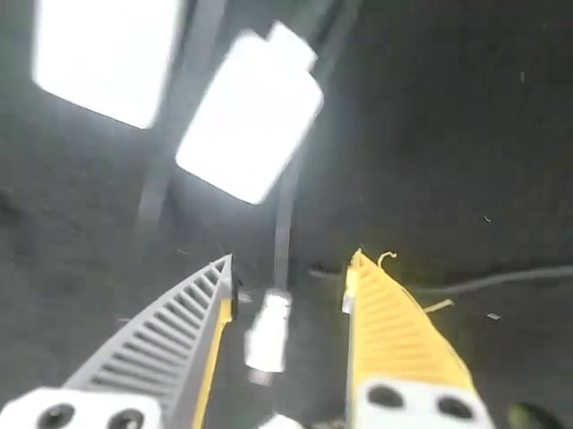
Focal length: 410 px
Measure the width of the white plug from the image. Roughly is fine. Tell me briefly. Approximately 3 centimeters.
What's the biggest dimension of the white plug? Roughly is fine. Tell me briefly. It comes to about 6 centimeters.
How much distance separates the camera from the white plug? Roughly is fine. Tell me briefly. 13 centimeters, roughly.
